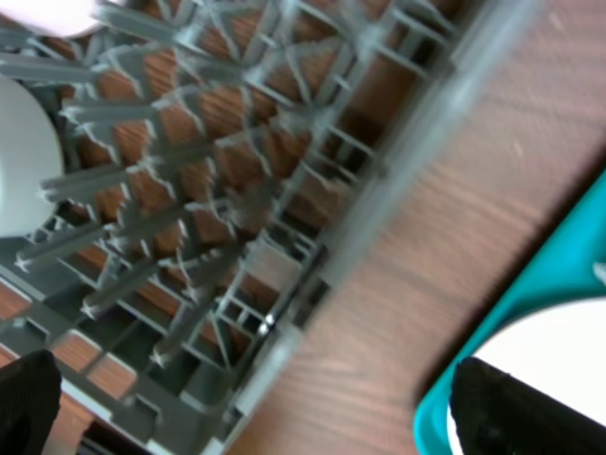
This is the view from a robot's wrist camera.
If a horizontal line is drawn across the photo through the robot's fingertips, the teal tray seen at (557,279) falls above it.
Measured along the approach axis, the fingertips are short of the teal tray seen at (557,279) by 14.8 cm.
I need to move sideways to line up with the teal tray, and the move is 19.1 cm right.
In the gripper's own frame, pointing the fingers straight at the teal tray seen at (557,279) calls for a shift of 19.1 cm right and 7.1 cm down.
